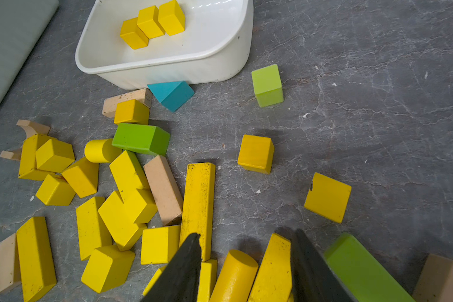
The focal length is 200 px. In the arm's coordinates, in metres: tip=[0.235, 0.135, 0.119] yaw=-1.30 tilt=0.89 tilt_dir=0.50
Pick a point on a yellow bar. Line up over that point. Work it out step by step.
Yellow bar: pixel (273, 273)
Where the gripper would land: (272, 237)
Error right in the image ≈ 0.000 m
Error up in the image ≈ -0.026 m
Image right, in the arm's axes = (cos(yaw), sin(yaw)) = (cos(-1.30), sin(-1.30)) = (0.267, -0.964)
Image up, in the arm's axes = (-sin(yaw), cos(yaw)) = (0.964, 0.267)
Move = error right × image right + error up × image up = 0.000 × (0.267, -0.964) + (-0.026) × (0.964, 0.267) = (-0.025, -0.007) m
Goal = tip + move = (0.235, 0.135) + (-0.025, -0.007) = (0.210, 0.128) m
Length of the move = √((-0.025)² + (-0.007)²) = 0.026 m
Already lined up (within 0.02 m)? 0.026 ≥ 0.02, so no
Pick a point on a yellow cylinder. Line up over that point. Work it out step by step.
Yellow cylinder: pixel (234, 279)
Where the gripper would land: (272, 237)
Error right in the image ≈ -0.032 m
Error up in the image ≈ -0.030 m
Image right, in the arm's axes = (cos(yaw), sin(yaw)) = (cos(-1.30), sin(-1.30)) = (0.267, -0.964)
Image up, in the arm's axes = (-sin(yaw), cos(yaw)) = (0.964, 0.267)
Move = error right × image right + error up × image up = -0.032 × (0.267, -0.964) + (-0.030) × (0.964, 0.267) = (-0.037, 0.023) m
Goal = tip + move = (0.235, 0.135) + (-0.037, 0.023) = (0.198, 0.158) m
Length of the move = √((-0.037)² + 0.023²) = 0.044 m
Already lined up (within 0.02 m)? 0.044 ≥ 0.02, so no
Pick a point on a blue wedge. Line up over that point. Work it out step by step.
Blue wedge: pixel (172, 94)
Where the gripper would land: (272, 237)
Error right in the image ≈ -0.119 m
Error up in the image ≈ 0.154 m
Image right, in the arm's axes = (cos(yaw), sin(yaw)) = (cos(-1.30), sin(-1.30)) = (0.267, -0.964)
Image up, in the arm's axes = (-sin(yaw), cos(yaw)) = (0.964, 0.267)
Move = error right × image right + error up × image up = -0.119 × (0.267, -0.964) + 0.154 × (0.964, 0.267) = (0.117, 0.156) m
Goal = tip + move = (0.235, 0.135) + (0.117, 0.156) = (0.352, 0.291) m
Length of the move = √(0.117² + 0.156²) = 0.195 m
Already lined up (within 0.02 m)? 0.195 ≥ 0.02, so no
